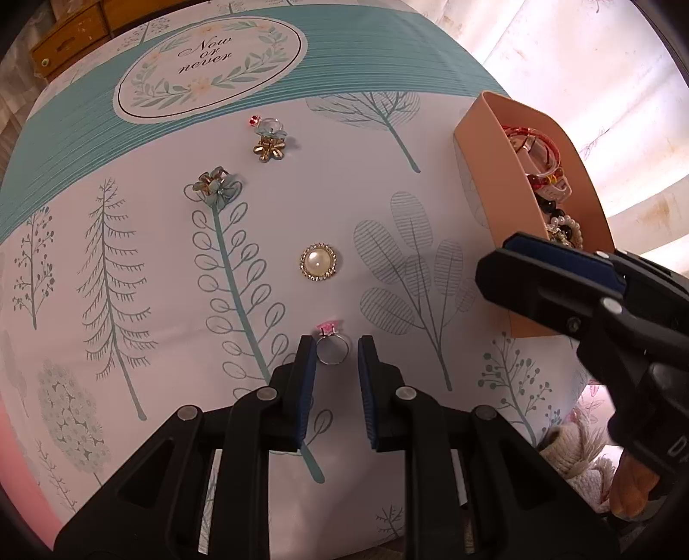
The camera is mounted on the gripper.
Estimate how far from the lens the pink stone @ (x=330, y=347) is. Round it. From the lens, the pink stone @ (x=330, y=347) is about 5 inches away.
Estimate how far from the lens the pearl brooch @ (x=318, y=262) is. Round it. From the lens, the pearl brooch @ (x=318, y=262) is about 6 inches away.
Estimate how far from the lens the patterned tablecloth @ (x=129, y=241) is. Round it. From the lens, the patterned tablecloth @ (x=129, y=241) is about 5 inches away.
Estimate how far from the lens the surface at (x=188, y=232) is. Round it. From the lens, the surface at (x=188, y=232) is about 5 inches away.
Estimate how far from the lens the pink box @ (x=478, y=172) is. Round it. From the lens, the pink box @ (x=478, y=172) is about 7 inches away.
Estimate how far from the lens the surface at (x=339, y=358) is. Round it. From the lens, the surface at (x=339, y=358) is about 5 inches away.
